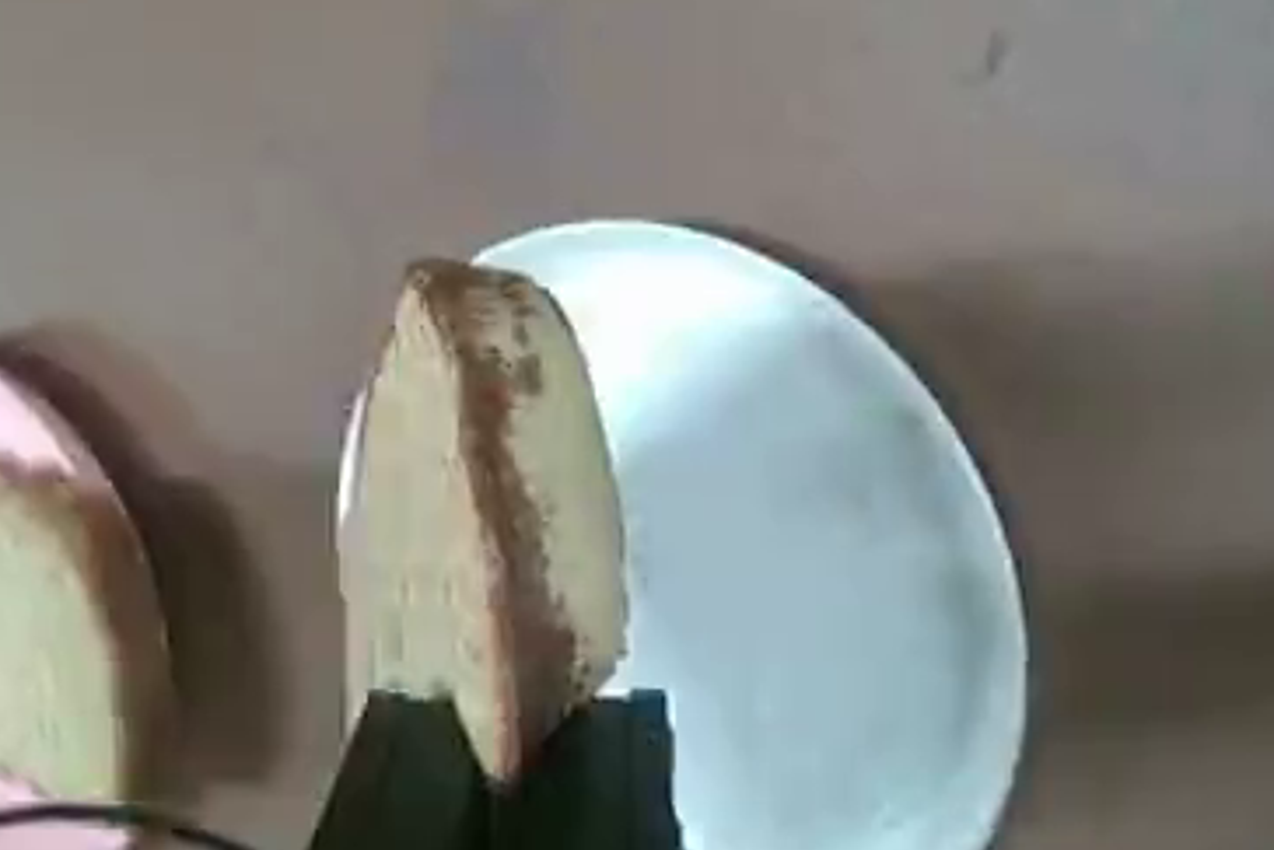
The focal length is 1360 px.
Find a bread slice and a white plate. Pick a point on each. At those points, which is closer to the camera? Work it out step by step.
Bread slice: at (36, 550), depth ~ 40.1 cm
White plate: at (827, 631), depth ~ 31.1 cm
Depths: 31.1 < 40.1
Answer: white plate
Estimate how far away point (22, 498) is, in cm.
40.6
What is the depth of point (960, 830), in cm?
29.6
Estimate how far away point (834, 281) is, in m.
0.30
